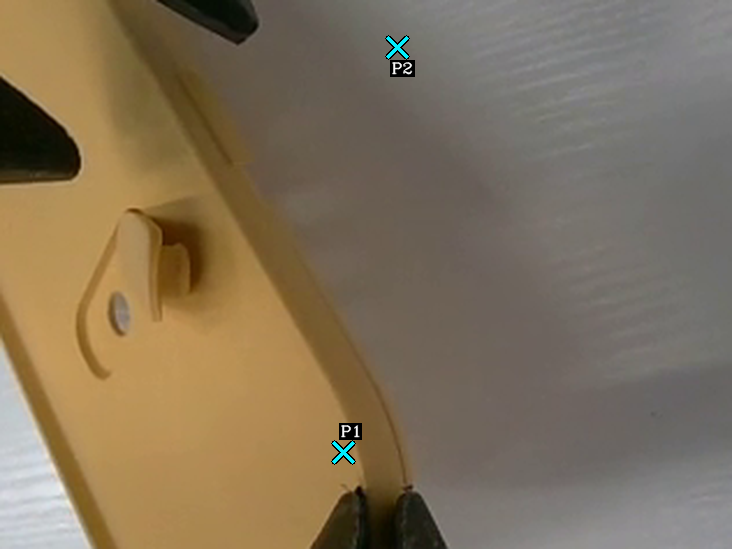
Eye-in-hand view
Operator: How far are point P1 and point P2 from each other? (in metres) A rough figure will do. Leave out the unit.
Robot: 0.10
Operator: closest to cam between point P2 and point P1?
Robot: point P1
